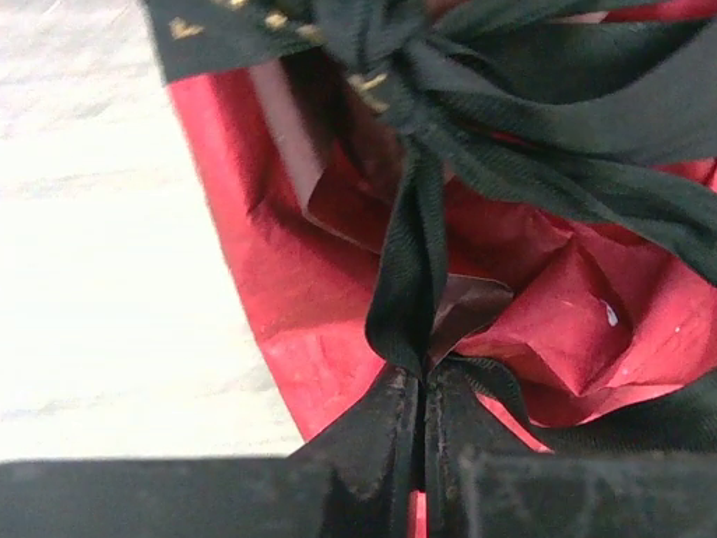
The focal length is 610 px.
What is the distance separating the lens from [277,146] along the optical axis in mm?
147

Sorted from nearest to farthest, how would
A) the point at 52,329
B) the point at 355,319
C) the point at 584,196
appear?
the point at 584,196
the point at 355,319
the point at 52,329

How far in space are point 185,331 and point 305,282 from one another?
5.5 cm

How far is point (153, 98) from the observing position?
0.545 feet

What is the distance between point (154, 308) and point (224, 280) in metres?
0.023

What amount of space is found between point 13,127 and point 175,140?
0.043 m

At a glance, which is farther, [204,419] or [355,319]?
[204,419]

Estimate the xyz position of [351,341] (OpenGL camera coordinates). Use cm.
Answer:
(-0.1, -1.8, -14.9)

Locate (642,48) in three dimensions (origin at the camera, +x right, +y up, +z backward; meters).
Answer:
(0.067, 0.052, -0.137)

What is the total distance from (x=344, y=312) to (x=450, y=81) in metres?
0.064

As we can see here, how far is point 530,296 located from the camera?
5.14 inches

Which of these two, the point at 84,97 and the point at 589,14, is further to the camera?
the point at 84,97

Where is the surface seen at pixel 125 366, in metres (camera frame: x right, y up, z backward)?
(-0.070, -0.030, -0.191)

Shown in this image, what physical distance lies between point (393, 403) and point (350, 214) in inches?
2.33

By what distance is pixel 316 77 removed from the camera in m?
0.144

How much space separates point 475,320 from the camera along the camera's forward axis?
0.129m

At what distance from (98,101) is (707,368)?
0.550 feet

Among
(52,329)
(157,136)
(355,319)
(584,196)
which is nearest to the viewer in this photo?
(584,196)

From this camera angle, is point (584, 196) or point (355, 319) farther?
point (355, 319)

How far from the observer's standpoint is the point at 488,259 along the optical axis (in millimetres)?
142

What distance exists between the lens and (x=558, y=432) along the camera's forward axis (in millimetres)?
127

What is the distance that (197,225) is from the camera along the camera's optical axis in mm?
175

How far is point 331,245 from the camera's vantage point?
151 mm
